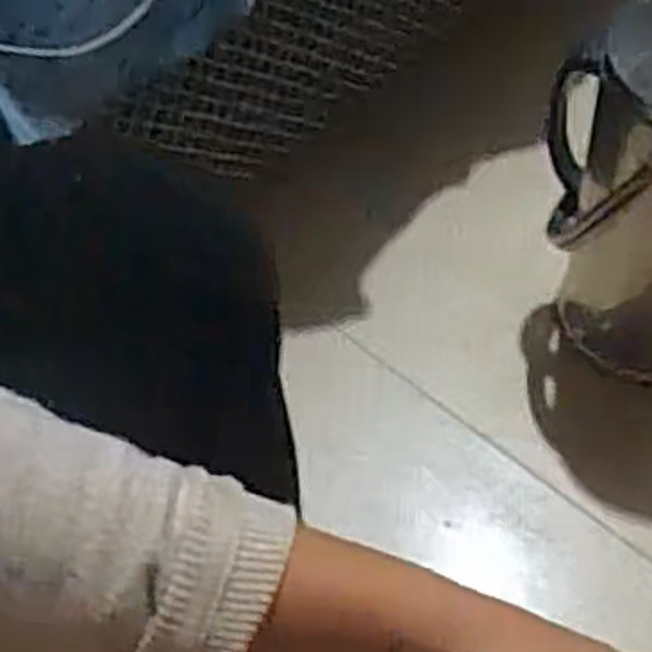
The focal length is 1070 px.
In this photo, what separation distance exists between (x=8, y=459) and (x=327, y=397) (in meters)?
0.592

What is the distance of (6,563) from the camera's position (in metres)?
0.318

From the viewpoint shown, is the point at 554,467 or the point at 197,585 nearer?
the point at 197,585

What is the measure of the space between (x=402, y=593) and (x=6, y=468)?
0.427 feet

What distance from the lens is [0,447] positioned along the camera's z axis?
1.073ft

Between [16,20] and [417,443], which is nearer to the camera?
[16,20]

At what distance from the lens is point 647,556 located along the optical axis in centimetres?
81.7

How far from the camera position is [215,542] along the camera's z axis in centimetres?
33.9

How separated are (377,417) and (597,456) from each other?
0.606 ft

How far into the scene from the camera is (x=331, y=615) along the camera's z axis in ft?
1.146

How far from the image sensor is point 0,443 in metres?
0.328

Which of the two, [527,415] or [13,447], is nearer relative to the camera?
[13,447]

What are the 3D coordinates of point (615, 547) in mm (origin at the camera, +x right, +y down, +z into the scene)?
(226, 173, 826)

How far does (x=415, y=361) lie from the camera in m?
0.925

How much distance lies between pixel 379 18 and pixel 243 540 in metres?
0.674

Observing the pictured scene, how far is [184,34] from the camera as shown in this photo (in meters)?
0.754

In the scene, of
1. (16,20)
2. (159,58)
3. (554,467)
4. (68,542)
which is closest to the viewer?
(68,542)

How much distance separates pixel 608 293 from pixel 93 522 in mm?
683

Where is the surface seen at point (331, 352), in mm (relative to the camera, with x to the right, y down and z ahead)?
(5, 23, 937)

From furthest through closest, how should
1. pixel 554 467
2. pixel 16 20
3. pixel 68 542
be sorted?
pixel 554 467, pixel 16 20, pixel 68 542

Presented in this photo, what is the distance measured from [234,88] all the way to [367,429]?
29.6 centimetres

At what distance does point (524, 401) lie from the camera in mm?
904

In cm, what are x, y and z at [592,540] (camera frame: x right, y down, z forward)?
(20.9, 16.9, 83.4)
